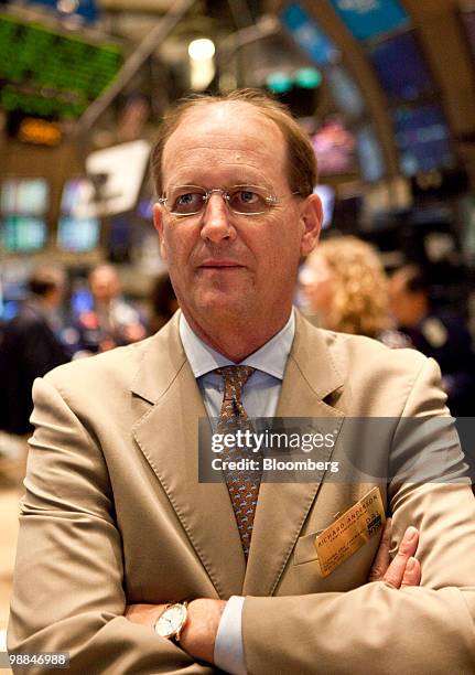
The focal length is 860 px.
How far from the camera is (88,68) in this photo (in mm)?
9414

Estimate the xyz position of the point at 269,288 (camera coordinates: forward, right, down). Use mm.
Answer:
(1736, 65, -99)

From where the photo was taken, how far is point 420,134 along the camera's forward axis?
6.28 metres

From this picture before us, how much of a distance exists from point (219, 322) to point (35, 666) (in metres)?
0.72

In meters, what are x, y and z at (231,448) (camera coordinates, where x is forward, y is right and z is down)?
(1.64, -0.01, 0.21)

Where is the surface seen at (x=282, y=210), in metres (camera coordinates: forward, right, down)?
(1.74, 0.09, -0.26)

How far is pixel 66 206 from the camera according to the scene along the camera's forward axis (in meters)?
13.2

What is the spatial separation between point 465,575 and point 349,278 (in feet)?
8.76

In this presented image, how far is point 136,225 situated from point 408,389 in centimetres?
711

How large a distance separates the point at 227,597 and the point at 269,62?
8968mm

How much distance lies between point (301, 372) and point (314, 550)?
369mm

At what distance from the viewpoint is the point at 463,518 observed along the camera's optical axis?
1615mm

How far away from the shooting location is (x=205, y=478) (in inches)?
64.5

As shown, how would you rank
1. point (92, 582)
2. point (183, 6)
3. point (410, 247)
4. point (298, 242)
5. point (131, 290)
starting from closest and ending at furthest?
point (92, 582), point (298, 242), point (410, 247), point (183, 6), point (131, 290)

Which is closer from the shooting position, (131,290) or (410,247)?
(410,247)

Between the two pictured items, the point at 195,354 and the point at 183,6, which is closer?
the point at 195,354

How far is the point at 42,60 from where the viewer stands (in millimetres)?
8828

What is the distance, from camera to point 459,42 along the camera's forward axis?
18.7 ft

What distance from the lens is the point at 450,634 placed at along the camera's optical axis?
145cm

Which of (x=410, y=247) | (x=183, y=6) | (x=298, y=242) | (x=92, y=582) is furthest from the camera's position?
(x=183, y=6)

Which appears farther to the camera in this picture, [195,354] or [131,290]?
[131,290]

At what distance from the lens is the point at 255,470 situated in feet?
5.42

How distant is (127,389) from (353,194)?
5.35 metres
